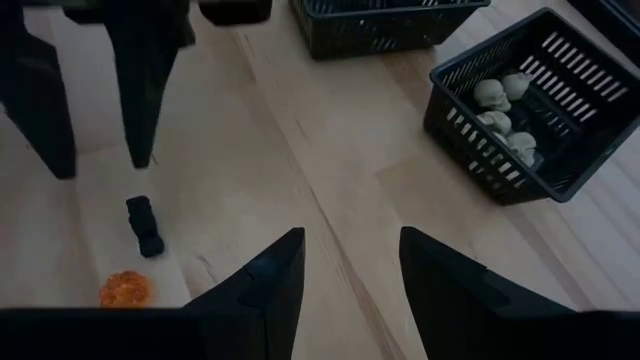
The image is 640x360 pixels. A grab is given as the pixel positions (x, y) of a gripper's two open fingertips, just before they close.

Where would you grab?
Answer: [[92, 241], [191, 203]]

